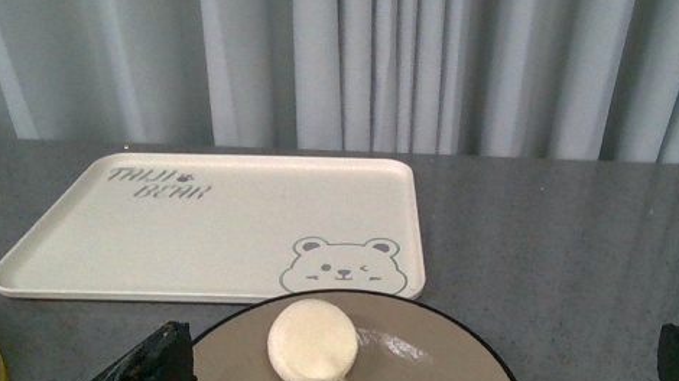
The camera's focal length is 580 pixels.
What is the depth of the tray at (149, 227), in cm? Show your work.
Real size ≈ 37.8 cm
Edges: (35, 224), (419, 233)
Size in pixels = √((419 − 35)² + (233 − 224)²) = 384 px
Distance from the camera = focal length × real size ÷ size in pixels = 580 × 37.8 ÷ 384 = 57.1 cm
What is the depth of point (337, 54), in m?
0.679
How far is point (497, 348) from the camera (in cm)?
43.5
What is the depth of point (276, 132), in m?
0.768
